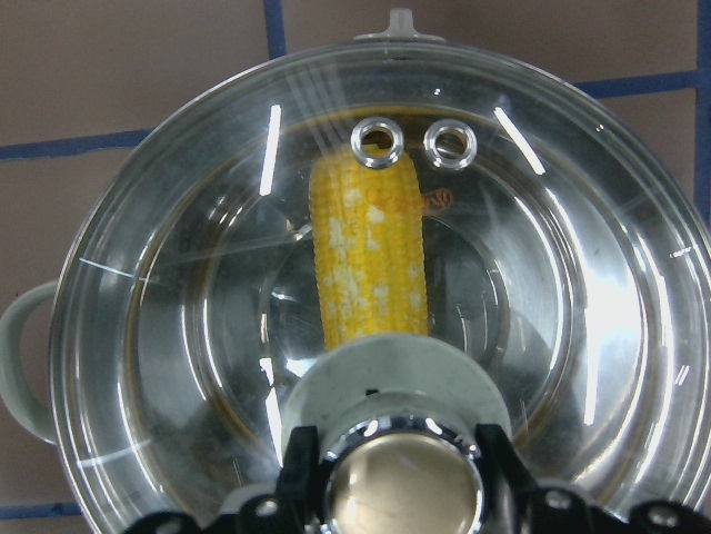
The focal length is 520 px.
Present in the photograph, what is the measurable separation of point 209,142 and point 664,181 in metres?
0.16

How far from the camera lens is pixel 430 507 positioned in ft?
0.41

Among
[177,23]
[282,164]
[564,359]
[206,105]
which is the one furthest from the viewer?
[177,23]

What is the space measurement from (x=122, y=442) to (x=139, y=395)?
18 millimetres

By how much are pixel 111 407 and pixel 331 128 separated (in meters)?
0.13

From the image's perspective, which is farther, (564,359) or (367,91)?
(564,359)

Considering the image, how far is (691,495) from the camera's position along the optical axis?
19.1 cm

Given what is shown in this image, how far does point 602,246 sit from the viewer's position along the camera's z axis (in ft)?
0.68

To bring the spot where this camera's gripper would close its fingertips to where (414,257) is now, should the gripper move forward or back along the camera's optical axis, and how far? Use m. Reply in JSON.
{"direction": "forward", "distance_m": 0.065}

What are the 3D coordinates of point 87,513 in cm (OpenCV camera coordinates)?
(-9.9, 9.0, 18.9)

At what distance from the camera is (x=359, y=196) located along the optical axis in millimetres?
211

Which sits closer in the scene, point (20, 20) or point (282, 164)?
point (282, 164)

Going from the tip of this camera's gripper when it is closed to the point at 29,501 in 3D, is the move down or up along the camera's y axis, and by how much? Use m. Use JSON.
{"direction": "down", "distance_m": 0.104}

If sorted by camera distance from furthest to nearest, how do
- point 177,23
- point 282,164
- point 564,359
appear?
point 177,23 > point 564,359 > point 282,164

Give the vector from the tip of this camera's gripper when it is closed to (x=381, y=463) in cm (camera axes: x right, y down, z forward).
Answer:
(-0.6, -1.1, -3.7)

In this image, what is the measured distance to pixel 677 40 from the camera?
28.7 cm

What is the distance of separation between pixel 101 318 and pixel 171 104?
16.1cm

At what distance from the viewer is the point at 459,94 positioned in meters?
0.18

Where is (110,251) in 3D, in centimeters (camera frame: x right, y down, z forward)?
(-8.8, -0.5, 18.4)

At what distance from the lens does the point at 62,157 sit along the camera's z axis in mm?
309

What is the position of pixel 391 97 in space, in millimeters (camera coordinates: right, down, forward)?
(12, -59, 179)

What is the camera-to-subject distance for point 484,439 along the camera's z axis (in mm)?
144

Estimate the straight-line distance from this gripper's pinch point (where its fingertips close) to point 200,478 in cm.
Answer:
10.4

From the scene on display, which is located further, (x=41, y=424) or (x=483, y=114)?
(x=41, y=424)

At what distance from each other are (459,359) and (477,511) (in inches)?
1.60

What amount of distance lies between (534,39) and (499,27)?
0.02 meters

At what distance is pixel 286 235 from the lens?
0.26 metres
